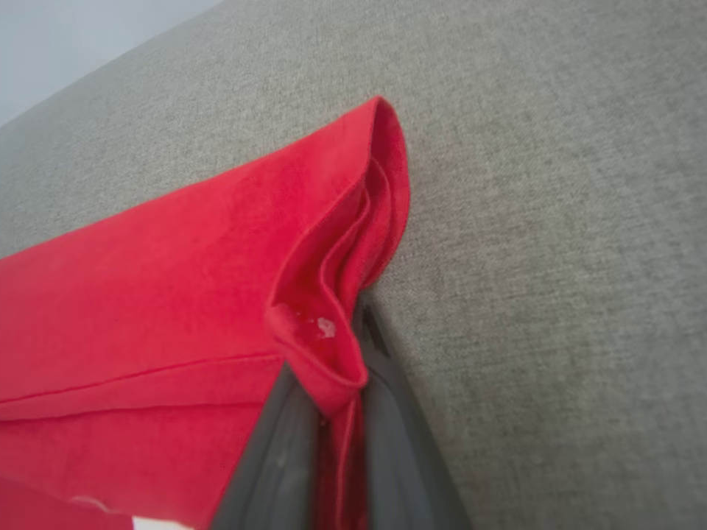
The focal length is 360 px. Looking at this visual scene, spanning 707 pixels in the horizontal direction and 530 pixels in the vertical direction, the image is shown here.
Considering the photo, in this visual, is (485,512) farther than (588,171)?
No

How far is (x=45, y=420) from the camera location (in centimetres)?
11.0

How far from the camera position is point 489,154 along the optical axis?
0.350 ft

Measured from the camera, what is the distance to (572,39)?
117 mm

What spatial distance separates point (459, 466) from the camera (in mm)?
78

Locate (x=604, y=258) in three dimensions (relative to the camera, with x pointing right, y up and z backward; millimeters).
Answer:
(59, 2, -85)

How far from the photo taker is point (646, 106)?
98 mm

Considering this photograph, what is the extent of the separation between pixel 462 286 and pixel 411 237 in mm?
20

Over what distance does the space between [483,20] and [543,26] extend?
0.022 meters

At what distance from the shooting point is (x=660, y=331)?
0.248 ft

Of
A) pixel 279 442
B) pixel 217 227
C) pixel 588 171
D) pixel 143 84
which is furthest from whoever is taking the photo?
pixel 143 84

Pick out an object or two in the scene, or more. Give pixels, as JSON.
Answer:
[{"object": "red hem", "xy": [318, 346]}]

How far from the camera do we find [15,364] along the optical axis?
11.9 cm

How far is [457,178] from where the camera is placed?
10.6 centimetres

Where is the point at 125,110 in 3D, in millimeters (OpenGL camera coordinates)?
(-124, 84, -194)

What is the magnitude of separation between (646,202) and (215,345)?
4.57 inches

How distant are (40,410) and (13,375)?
0.062 ft

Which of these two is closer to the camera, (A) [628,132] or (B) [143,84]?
(A) [628,132]
